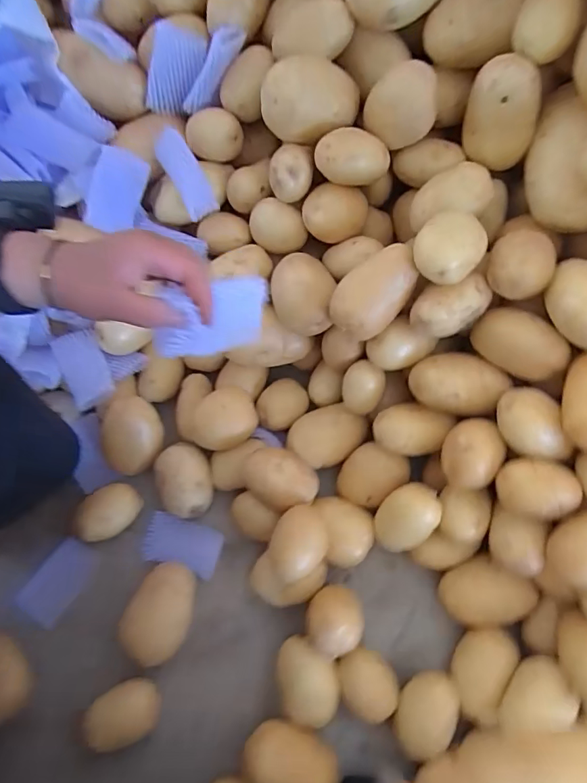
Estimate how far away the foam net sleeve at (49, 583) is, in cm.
63.6
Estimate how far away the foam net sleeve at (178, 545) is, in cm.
65.1
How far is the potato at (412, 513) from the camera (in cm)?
59.8
